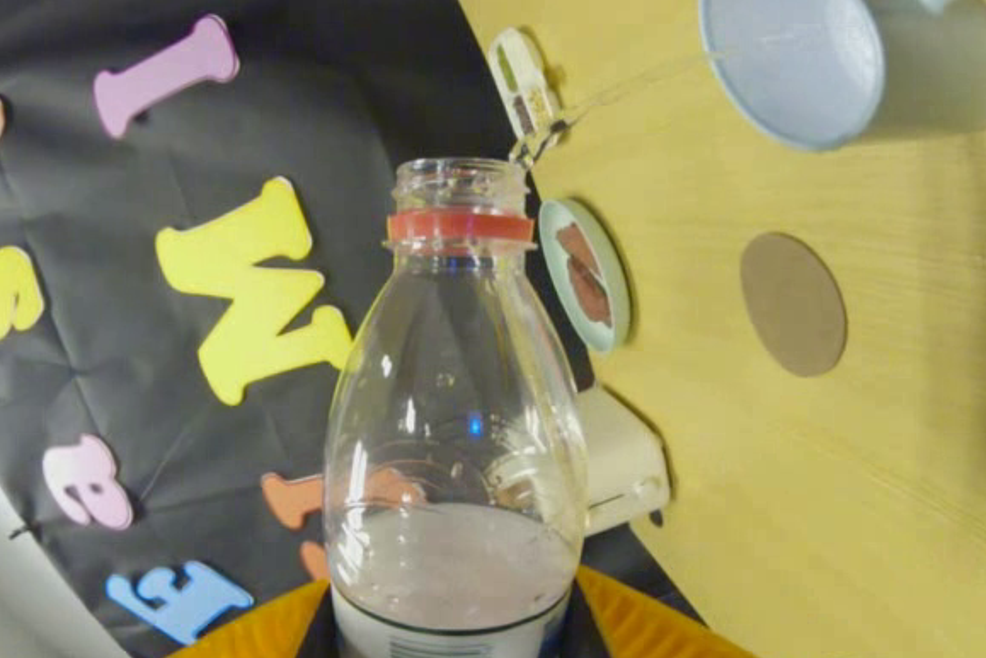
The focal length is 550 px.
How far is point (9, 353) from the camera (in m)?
0.832
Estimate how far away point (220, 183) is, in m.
0.807
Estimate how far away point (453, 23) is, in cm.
78.1
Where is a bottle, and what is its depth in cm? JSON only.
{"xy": [452, 467], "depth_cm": 9.9}
